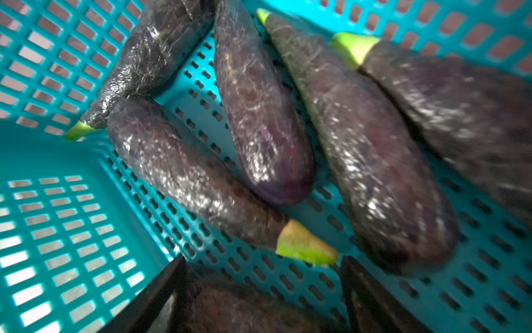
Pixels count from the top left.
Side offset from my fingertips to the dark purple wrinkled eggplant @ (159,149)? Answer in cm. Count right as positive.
-6.1
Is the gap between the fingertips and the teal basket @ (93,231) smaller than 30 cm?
Yes.
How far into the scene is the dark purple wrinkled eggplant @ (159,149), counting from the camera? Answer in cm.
10.8
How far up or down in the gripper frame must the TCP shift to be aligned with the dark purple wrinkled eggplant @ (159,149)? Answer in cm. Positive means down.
-4.6
